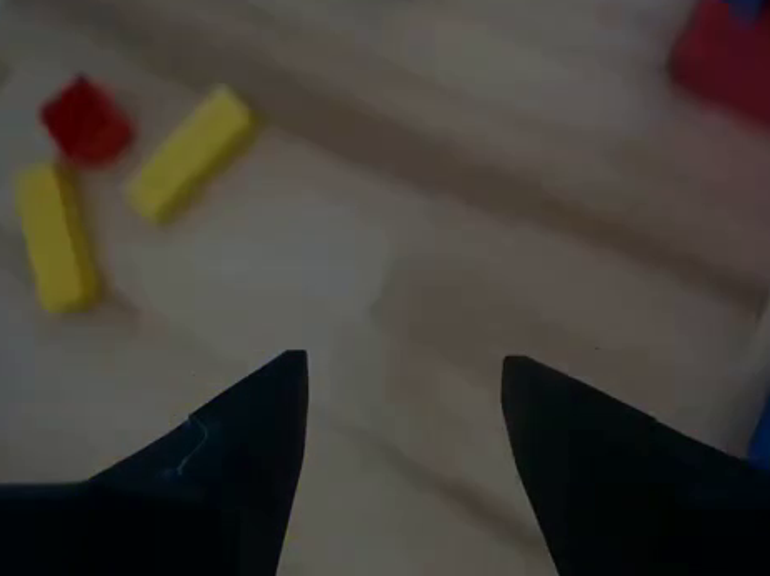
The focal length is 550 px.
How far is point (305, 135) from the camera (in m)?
0.270
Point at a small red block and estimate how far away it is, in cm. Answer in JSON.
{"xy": [82, 117], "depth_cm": 26.7}
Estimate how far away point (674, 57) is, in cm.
23.4
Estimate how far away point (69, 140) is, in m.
0.268
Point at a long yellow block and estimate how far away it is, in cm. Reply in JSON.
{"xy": [209, 140], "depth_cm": 26.4}
